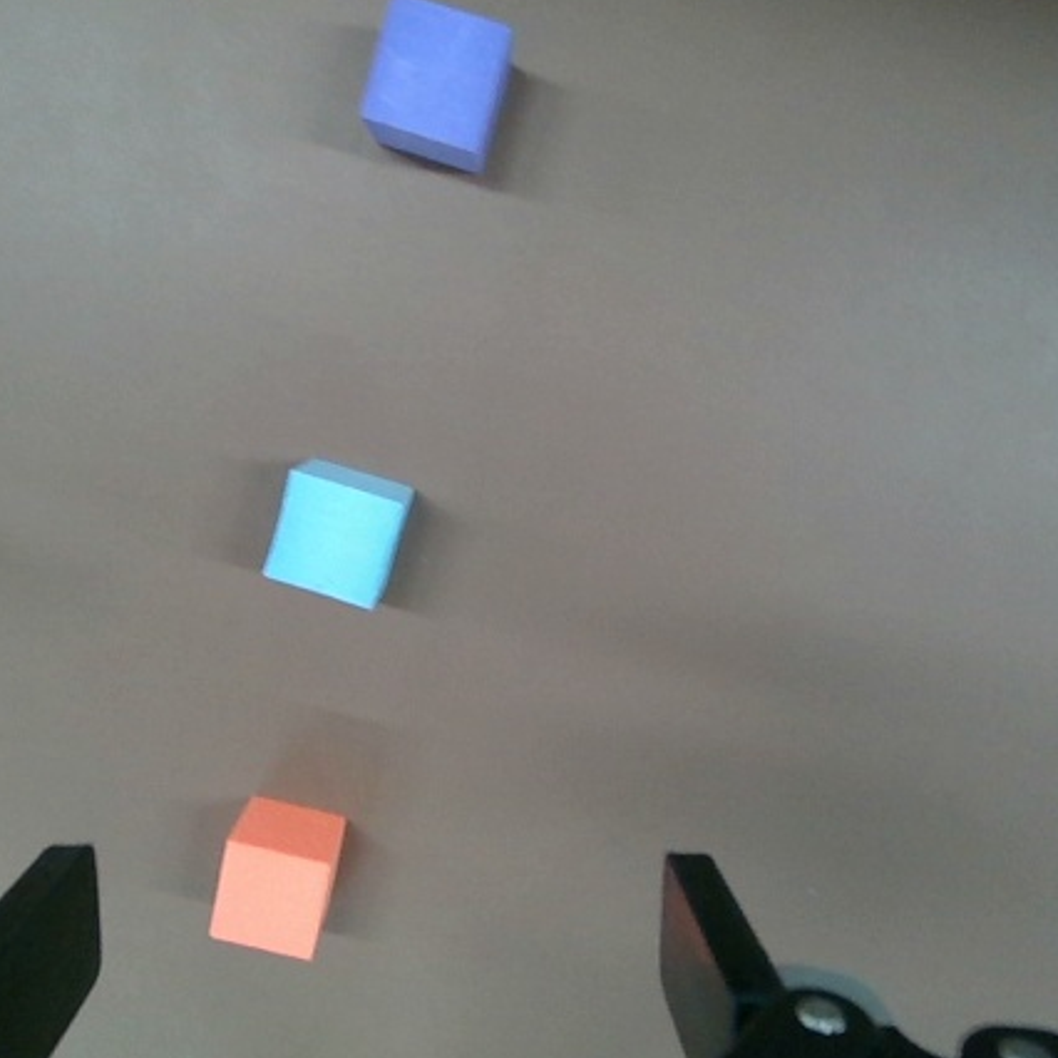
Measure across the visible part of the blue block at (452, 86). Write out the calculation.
True size: about 6.2 cm
Edge pixels: (374, 66), (499, 99)
Size in the image = sqrt((499 - 374)^2 + (99 - 66)^2) = 129 px
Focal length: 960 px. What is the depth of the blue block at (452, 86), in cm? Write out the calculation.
Depth = focal length * true size / size in the image = 960 * 6.2 / 129 = 46.1 cm
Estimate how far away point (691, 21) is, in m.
0.51
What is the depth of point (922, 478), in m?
0.55
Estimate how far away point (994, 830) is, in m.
0.58
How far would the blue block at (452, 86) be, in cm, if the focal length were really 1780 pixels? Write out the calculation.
Depth = focal length * true size / size in the image = 1780 * 6.2 / 129 = 85.6 cm
